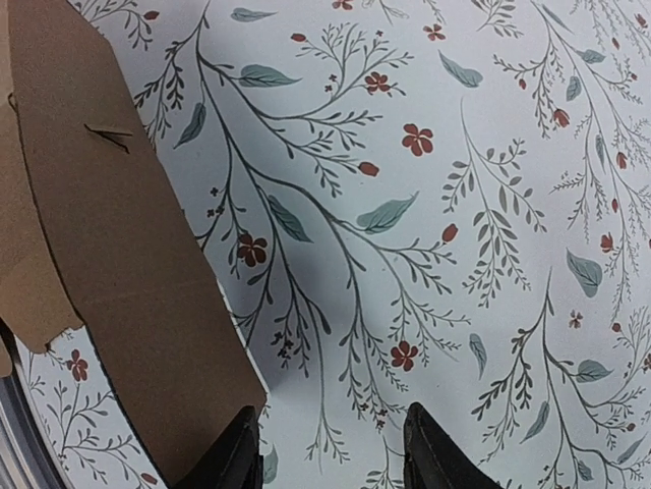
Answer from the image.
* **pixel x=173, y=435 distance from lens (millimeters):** 69
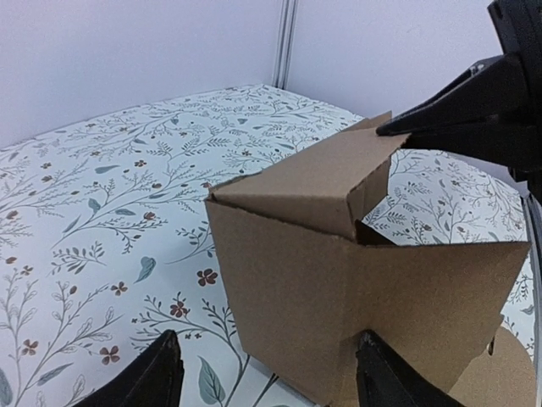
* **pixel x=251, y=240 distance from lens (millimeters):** 104
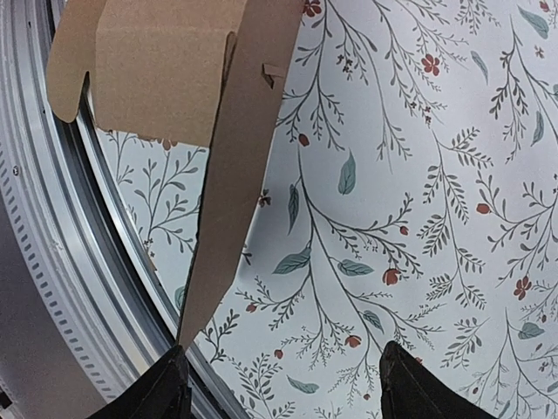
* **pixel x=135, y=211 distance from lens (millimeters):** 208
